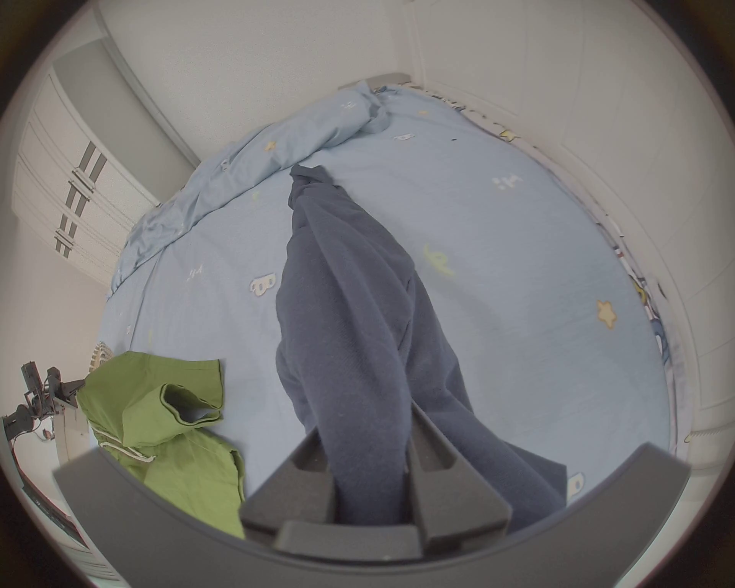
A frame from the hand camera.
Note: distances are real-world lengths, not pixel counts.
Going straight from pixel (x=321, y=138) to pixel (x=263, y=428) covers 562 mm.
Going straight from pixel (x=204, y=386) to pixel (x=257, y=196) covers 406 mm.
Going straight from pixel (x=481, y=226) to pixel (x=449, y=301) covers 116 mm.
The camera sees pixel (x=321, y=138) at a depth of 391 mm.
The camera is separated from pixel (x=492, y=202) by 238 mm.
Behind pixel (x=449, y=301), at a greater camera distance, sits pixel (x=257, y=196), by 202 mm.
